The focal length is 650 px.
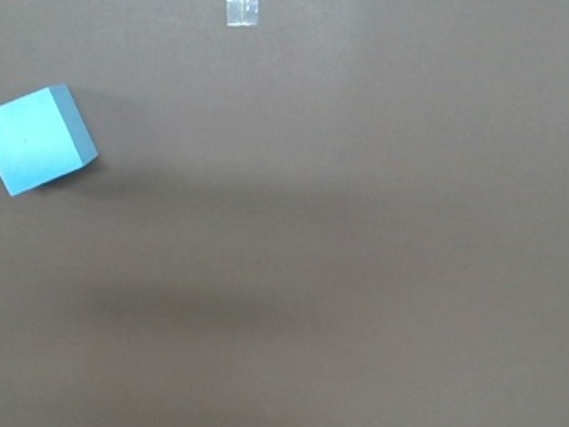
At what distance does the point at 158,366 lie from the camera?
21.98 inches

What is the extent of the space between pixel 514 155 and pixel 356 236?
0.144 m

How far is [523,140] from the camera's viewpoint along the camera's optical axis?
54.9 centimetres

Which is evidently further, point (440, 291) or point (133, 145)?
point (440, 291)

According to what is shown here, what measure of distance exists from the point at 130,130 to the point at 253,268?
0.154 m

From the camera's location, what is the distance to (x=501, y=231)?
1.857ft

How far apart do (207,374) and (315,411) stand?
0.105 m

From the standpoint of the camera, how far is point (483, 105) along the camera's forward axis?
1.766 ft

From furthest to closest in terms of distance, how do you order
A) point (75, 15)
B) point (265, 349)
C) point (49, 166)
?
point (265, 349) > point (75, 15) > point (49, 166)

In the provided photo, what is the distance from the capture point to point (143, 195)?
52.2 cm

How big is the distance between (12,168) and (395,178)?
11.86 inches

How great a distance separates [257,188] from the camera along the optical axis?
0.532 m

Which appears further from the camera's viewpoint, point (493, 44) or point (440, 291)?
point (440, 291)

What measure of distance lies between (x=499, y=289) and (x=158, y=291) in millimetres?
296

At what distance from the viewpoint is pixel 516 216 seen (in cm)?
56.4

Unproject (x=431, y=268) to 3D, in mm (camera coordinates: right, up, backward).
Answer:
(125, -48, -567)

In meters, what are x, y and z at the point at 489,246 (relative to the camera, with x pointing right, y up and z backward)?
(0.173, -0.029, -0.568)

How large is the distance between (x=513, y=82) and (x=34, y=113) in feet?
1.217

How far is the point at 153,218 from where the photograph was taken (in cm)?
52.7

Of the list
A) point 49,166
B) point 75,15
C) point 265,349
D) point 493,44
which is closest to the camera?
point 49,166

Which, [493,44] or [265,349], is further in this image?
[265,349]

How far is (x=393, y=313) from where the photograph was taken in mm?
572

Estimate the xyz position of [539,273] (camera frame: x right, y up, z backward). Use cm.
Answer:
(21.9, -5.3, -58.0)
